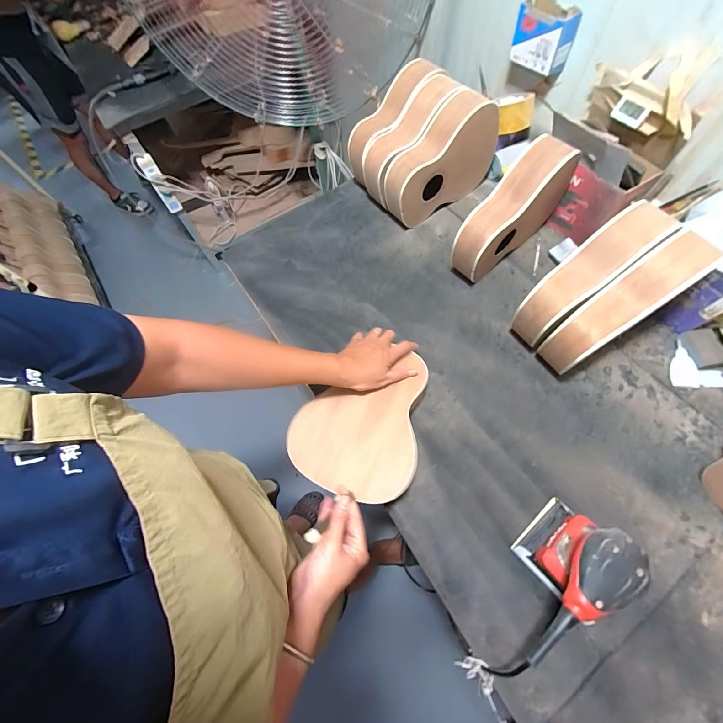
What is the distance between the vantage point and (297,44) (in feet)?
3.074

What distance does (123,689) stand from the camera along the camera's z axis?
0.170 m

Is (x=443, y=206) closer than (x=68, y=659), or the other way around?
(x=68, y=659)

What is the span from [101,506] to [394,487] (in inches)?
14.88

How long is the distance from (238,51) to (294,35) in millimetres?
171

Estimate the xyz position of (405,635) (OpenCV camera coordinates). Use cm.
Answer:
(15.6, 96.8, 117.8)

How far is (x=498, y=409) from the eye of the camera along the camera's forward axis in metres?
0.605

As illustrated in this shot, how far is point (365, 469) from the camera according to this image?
512 mm

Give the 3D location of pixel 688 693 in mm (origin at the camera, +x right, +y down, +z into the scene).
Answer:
(423, 430, 431)

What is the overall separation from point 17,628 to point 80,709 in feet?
0.163

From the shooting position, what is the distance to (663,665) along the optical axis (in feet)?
1.458

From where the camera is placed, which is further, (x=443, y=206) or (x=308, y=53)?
(x=308, y=53)

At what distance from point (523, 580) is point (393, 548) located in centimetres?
78.1

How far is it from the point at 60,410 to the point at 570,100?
3.252ft

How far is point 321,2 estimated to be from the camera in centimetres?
79.8

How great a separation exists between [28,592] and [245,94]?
1.305m

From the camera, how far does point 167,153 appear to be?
1637 mm

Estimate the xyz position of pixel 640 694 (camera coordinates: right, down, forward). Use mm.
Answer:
(364, 435, 434)

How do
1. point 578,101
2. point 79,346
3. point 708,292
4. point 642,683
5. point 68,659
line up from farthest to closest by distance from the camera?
point 578,101
point 708,292
point 642,683
point 79,346
point 68,659

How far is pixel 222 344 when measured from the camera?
1.327ft

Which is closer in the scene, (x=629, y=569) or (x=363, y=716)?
(x=629, y=569)

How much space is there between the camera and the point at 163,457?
0.235m

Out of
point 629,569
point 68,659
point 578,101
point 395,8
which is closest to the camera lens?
point 68,659
